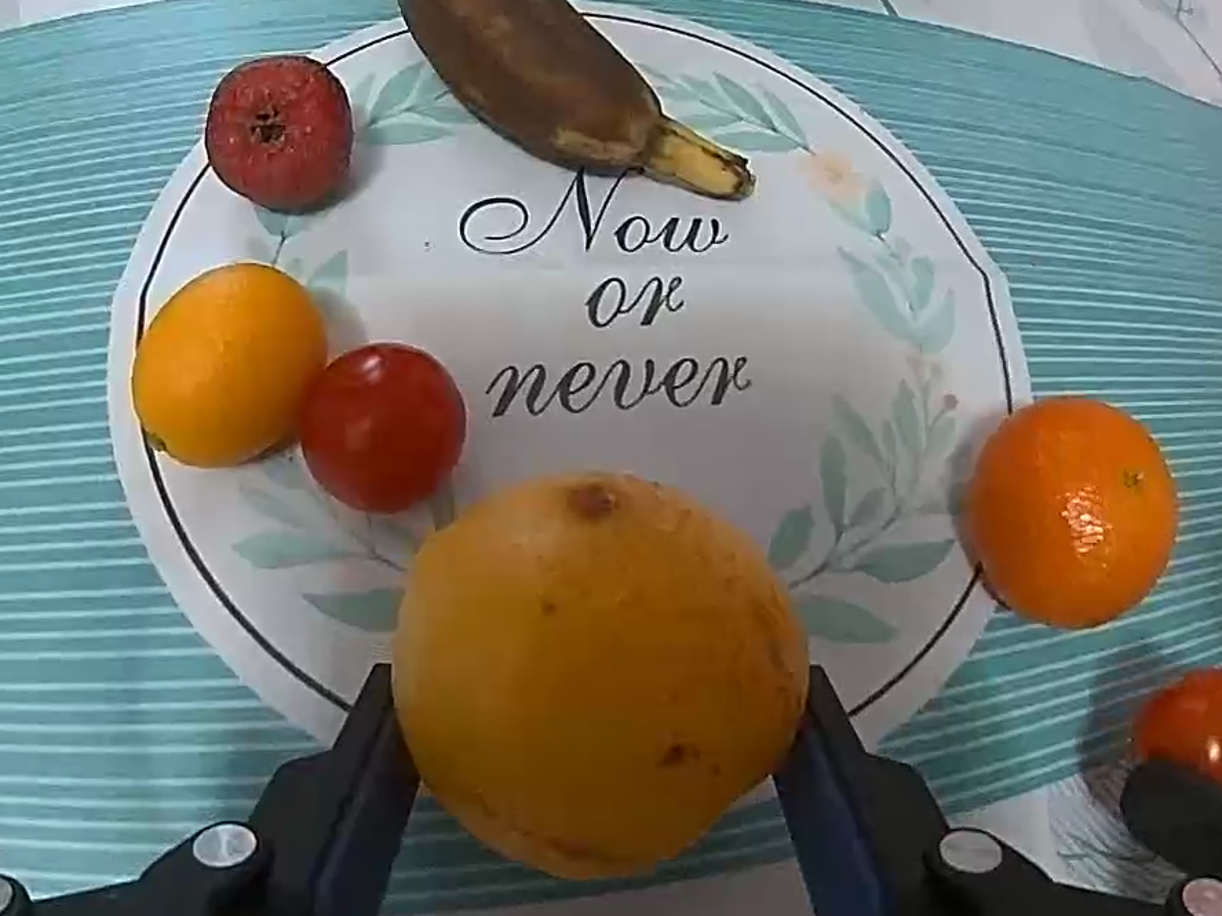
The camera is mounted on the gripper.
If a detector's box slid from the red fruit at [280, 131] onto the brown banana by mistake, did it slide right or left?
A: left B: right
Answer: B
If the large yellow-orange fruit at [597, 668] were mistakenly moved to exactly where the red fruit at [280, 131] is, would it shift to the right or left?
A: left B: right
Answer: A
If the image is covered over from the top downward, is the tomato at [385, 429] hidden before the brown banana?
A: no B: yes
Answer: A
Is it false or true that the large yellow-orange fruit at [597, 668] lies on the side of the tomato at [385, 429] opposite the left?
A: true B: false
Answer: A
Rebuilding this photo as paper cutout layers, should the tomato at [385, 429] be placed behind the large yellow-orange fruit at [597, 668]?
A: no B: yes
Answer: B
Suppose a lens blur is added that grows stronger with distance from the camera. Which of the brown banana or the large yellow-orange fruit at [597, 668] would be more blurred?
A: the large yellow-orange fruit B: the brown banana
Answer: B
